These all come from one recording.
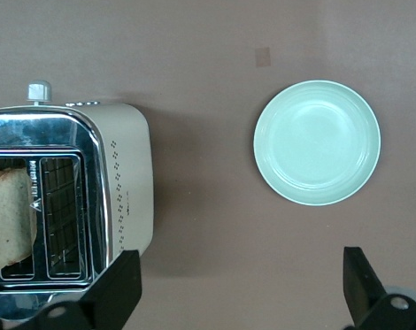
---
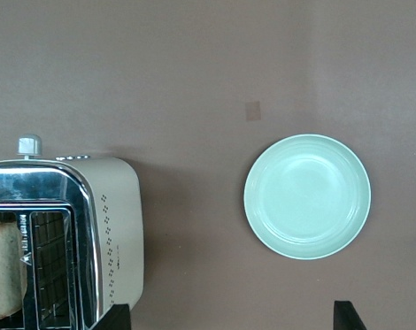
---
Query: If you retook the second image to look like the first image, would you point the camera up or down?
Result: down
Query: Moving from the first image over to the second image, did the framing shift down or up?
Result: up
